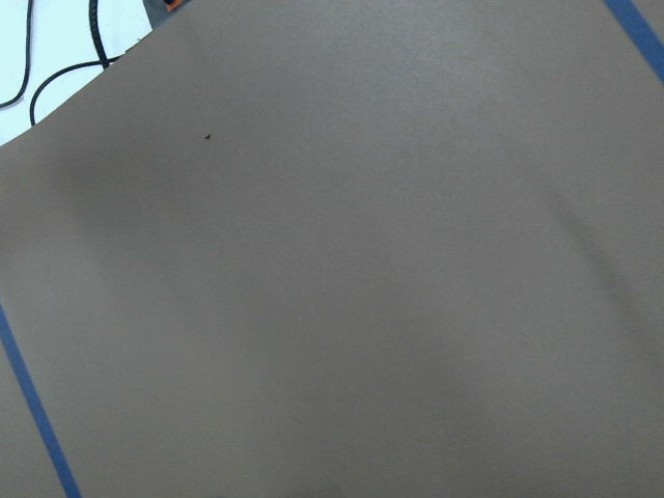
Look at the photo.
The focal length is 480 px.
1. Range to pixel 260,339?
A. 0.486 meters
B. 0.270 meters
B.
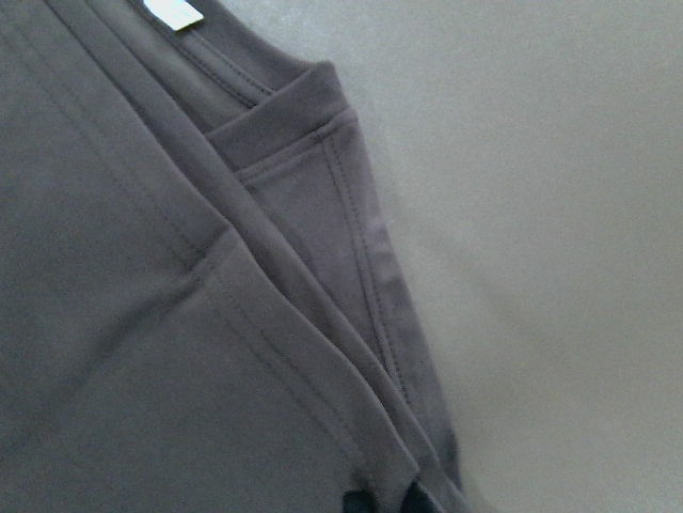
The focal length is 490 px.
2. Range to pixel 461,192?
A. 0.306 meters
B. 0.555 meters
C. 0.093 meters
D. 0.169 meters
D.
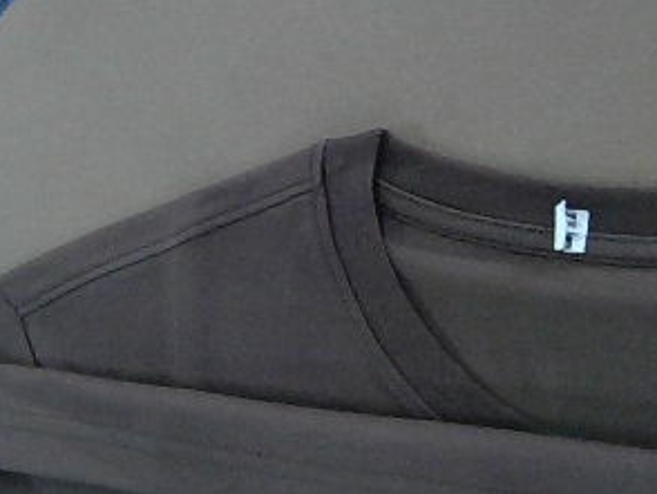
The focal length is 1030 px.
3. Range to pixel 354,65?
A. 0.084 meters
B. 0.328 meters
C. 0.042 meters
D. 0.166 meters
B.
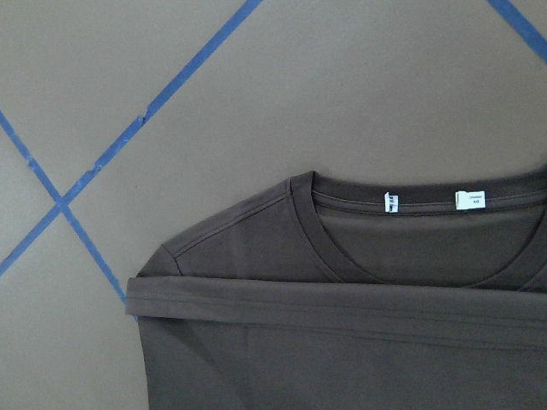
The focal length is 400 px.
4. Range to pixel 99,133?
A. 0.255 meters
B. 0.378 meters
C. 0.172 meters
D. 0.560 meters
B.
